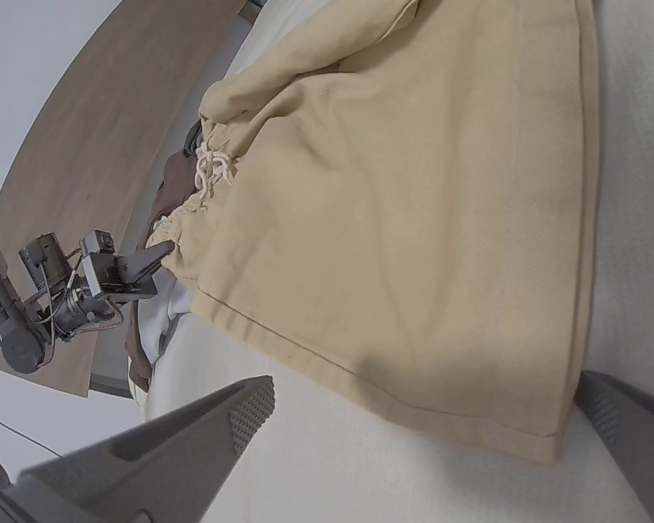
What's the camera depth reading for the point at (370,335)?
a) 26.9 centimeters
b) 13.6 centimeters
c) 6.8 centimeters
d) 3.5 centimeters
b

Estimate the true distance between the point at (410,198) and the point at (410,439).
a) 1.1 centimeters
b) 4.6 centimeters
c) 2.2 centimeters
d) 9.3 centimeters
d

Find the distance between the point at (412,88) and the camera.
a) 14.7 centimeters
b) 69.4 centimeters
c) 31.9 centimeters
a

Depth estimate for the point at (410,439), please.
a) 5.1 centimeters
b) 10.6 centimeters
b

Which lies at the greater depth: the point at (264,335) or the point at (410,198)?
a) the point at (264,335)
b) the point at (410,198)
a

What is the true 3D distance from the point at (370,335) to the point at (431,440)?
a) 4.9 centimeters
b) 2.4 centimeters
a

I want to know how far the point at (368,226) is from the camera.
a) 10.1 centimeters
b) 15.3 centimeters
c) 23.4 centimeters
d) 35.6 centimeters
b

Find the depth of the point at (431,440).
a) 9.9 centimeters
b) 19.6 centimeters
a

